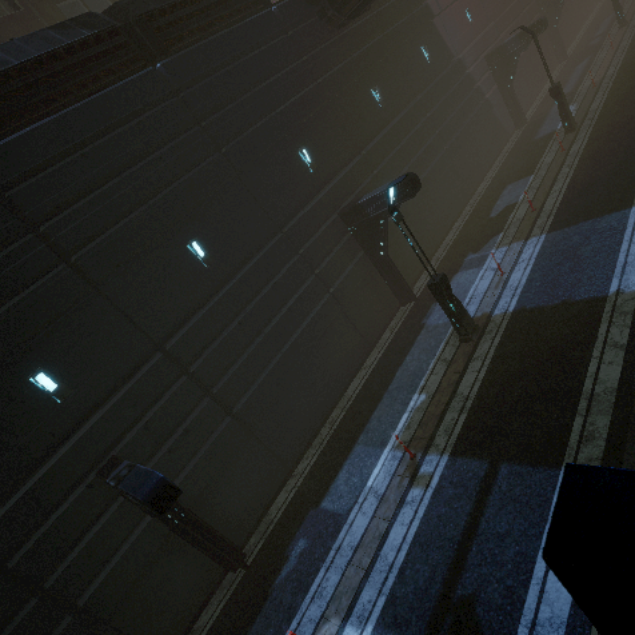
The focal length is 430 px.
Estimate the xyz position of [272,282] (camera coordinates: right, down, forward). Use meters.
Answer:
(-1.48, -1.16, 14.99)

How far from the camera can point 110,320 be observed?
11.9m

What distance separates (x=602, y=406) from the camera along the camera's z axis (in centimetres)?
879

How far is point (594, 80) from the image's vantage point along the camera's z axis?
26.1 meters

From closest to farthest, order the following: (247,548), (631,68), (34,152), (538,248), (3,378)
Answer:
(3,378)
(34,152)
(247,548)
(538,248)
(631,68)

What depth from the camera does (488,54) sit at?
26619 millimetres

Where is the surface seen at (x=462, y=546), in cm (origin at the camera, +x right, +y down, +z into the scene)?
(303, 478, 836)

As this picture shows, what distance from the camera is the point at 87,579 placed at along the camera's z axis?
33.9 feet

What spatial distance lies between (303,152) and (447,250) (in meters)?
8.29

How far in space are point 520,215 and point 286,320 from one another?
11.5 m

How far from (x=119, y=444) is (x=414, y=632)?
837 cm

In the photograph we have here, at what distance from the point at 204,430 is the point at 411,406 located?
6.30 meters

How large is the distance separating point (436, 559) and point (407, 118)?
63.7 feet

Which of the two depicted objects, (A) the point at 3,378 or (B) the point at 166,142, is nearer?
(A) the point at 3,378

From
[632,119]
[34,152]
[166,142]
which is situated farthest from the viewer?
[632,119]

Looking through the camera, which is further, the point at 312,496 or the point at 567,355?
the point at 312,496

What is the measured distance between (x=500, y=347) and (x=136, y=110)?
12.6 metres

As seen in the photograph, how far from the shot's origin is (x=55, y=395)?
10.8 meters

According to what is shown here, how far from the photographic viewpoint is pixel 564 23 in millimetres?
37602

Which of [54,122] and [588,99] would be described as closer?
[54,122]

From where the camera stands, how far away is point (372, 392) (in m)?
15.0

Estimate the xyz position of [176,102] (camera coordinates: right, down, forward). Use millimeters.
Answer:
(-4202, -6479, 13885)

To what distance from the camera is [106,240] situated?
39.3 ft
